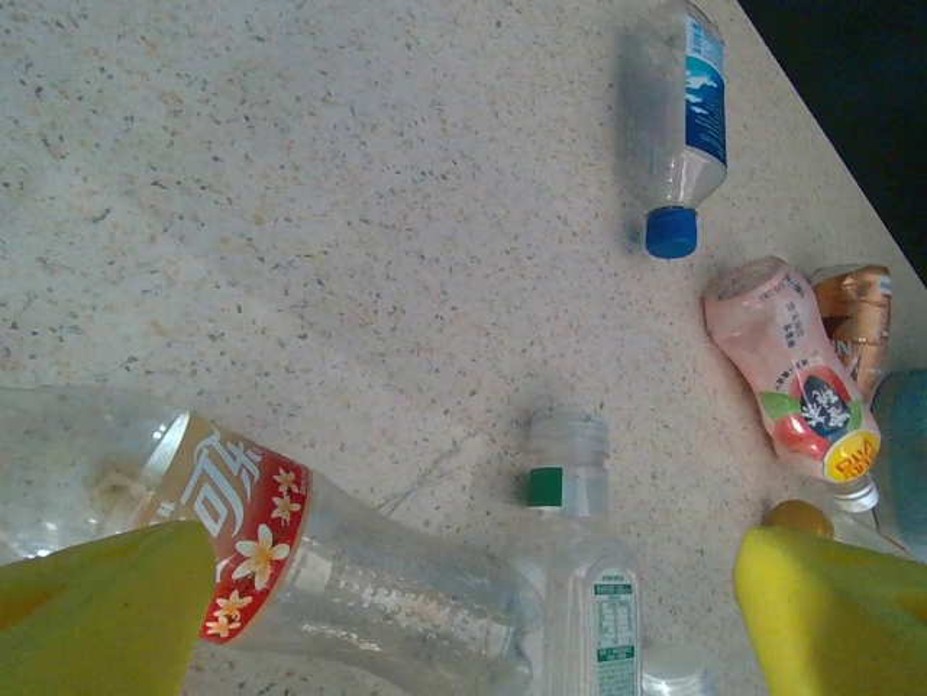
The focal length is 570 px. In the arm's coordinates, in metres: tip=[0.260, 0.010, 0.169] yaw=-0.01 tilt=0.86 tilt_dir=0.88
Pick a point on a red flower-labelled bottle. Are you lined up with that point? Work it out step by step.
Red flower-labelled bottle: pixel (246, 553)
Where the gripper would land if lowered straight down: (282, 498)
Offset right in the picture ≈ -0.011 m
Offset up in the picture ≈ -0.015 m
Picture right, in the arm's axes = (cos(yaw), sin(yaw)) = (cos(-0.01), sin(-0.01)) = (1.000, -0.010)
Picture up, in the arm's axes = (-sin(yaw), cos(yaw)) = (0.010, 1.000)
Move = offset right × picture right + offset up × picture up = -0.011 × (1.000, -0.010) + (-0.015) × (0.010, 1.000) = (-0.011, -0.015) m
Goal = tip + move = (0.260, 0.010) + (-0.011, -0.015) = (0.249, -0.005) m
Length of the move = √((-0.011)² + (-0.015)²) = 0.019 m
Lined up (within 0.02 m)? 0.019 < 0.02, so yes
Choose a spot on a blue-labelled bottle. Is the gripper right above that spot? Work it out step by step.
Blue-labelled bottle: pixel (681, 131)
Where the gripper would land if lowered straight down: (282, 498)
Offset right in the picture ≈ 0.224 m
Offset up in the picture ≈ 0.198 m
Picture right, in the arm's axes = (cos(yaw), sin(yaw)) = (cos(-0.01), sin(-0.01)) = (1.000, -0.010)
Picture up, in the arm's axes = (-sin(yaw), cos(yaw)) = (0.010, 1.000)
Move = offset right × picture right + offset up × picture up = 0.224 × (1.000, -0.010) + 0.198 × (0.010, 1.000) = (0.226, 0.196) m
Goal = tip + move = (0.260, 0.010) + (0.226, 0.196) = (0.486, 0.206) m
Length of the move = √(0.226² + 0.196²) = 0.299 m
Lined up (within 0.02 m)? 0.299 ≥ 0.02, so no
